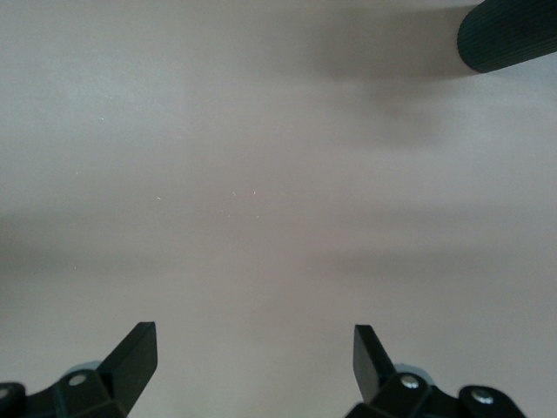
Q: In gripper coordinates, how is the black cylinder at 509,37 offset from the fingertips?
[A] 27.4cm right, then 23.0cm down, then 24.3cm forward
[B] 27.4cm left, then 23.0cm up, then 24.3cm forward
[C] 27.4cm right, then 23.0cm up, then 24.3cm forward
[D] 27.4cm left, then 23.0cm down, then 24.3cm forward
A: [C]
